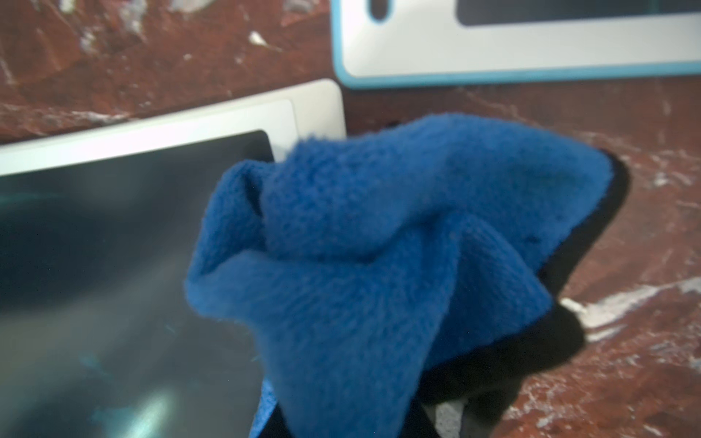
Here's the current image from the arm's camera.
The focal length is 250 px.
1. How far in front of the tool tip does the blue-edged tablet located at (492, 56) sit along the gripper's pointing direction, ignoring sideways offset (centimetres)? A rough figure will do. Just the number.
1
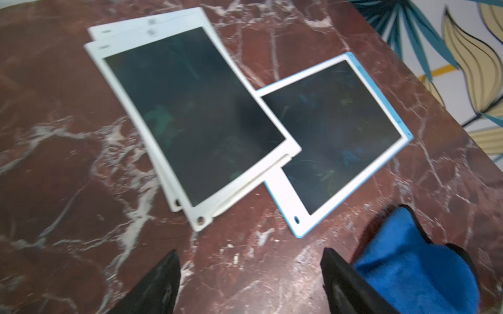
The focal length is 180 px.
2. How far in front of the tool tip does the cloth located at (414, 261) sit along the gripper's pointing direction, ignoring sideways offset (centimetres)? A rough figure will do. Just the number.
8
